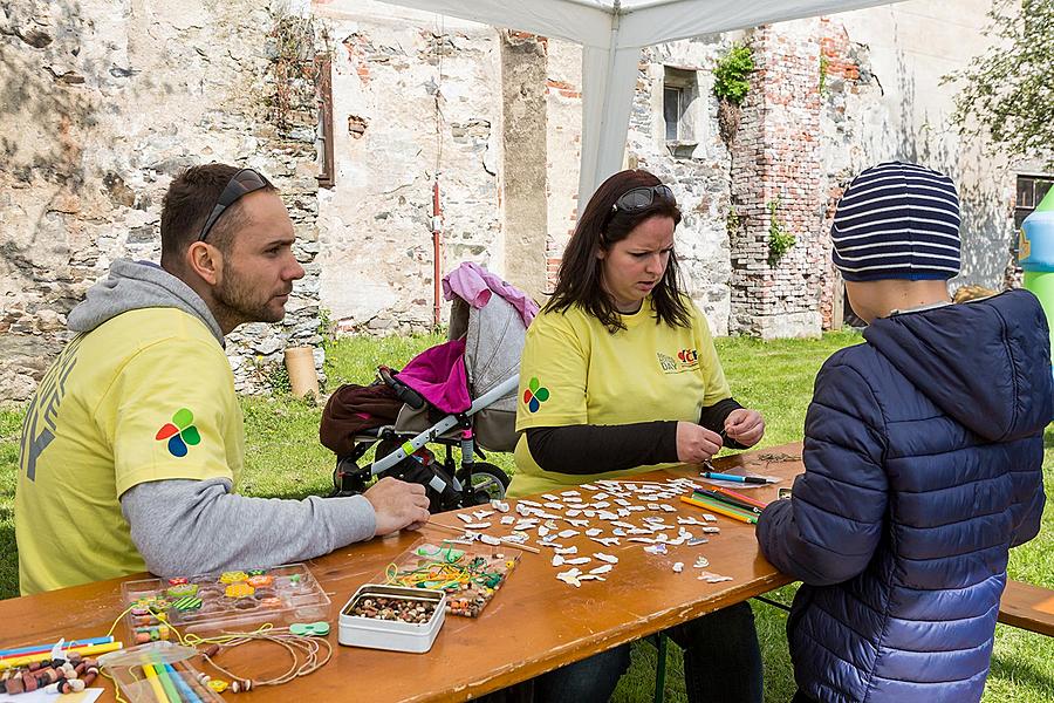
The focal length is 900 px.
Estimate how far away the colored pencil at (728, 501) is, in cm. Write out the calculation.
Opposite edges: (693, 489), (762, 510)
Physical span across the view ~ 20.0 cm
Span in the image = sqrt((762 - 693)**2 + (510 - 489)**2) = 72 px
Depth = focal length * physical span / span in the image = 900 * 20.0 / 72 = 250.0 cm
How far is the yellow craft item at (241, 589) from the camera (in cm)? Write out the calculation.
Opposite edges: (224, 593), (255, 588)
Physical span across the view ~ 6.0 cm
Span in the image = sqrt((255 - 224)**2 + (593 - 588)**2) = 31 px
Depth = focal length * physical span / span in the image = 900 * 6.0 / 31 = 174.2 cm
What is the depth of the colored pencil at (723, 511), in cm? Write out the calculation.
Opposite edges: (680, 497), (756, 521)
Physical span across the view ~ 21.6 cm
Span in the image = sqrt((756 - 680)**2 + (521 - 497)**2) = 80 px
Depth = focal length * physical span / span in the image = 900 * 21.6 / 80 = 243.0 cm
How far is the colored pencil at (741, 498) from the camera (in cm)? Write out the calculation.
Opposite edges: (712, 486), (765, 506)
Physical span across the view ~ 15.9 cm
Span in the image = sqrt((765 - 712)**2 + (506 - 486)**2) = 57 px
Depth = focal length * physical span / span in the image = 900 * 15.9 / 57 = 251.1 cm
